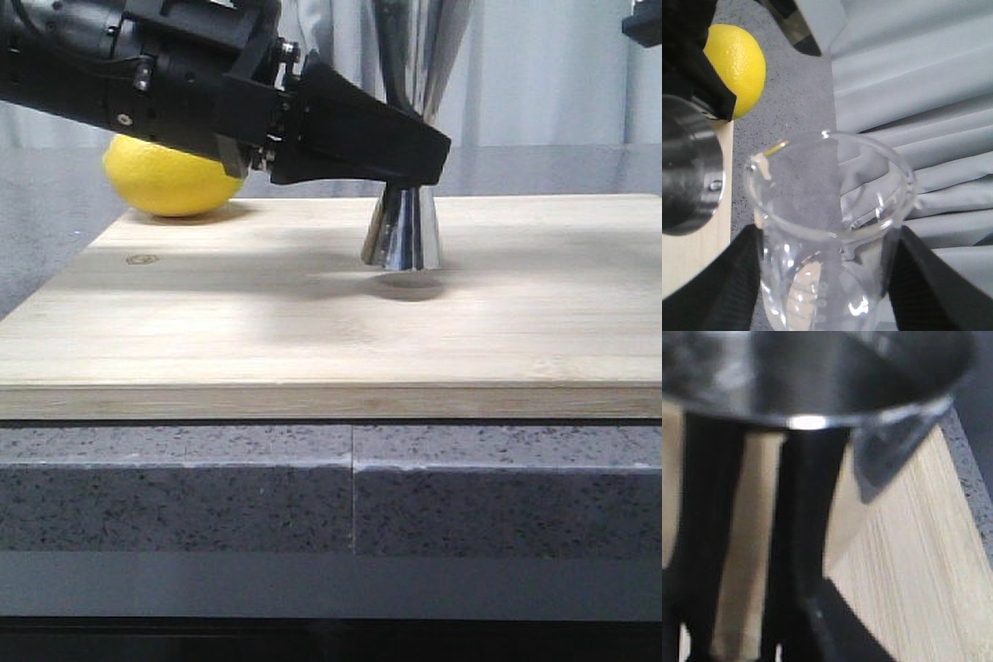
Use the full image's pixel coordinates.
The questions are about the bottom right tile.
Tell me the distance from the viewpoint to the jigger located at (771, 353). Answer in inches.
4.4 inches
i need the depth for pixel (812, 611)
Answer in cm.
9.4 centimetres
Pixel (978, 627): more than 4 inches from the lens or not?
yes
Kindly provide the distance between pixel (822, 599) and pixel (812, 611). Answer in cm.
0.3 centimetres
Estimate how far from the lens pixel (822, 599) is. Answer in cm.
9.6 centimetres
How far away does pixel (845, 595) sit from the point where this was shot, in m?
0.216 metres
